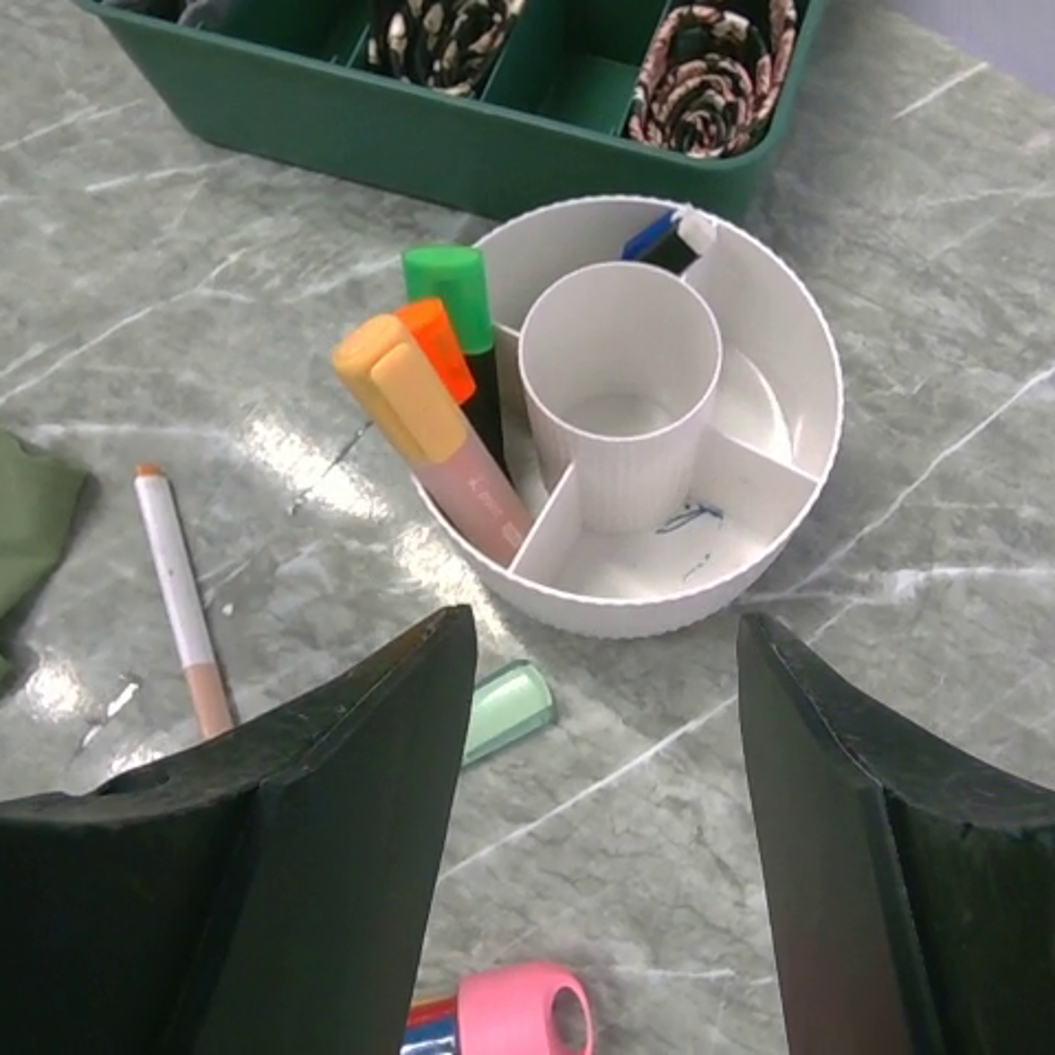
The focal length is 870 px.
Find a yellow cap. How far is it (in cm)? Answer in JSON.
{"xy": [383, 368], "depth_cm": 24.0}
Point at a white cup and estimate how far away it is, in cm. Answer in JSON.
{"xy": [618, 341], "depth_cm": 29.6}
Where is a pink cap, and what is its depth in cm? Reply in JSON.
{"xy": [506, 1001], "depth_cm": 28.2}
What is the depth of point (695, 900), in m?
0.328
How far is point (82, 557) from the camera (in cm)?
36.4
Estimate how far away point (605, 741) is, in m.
0.345
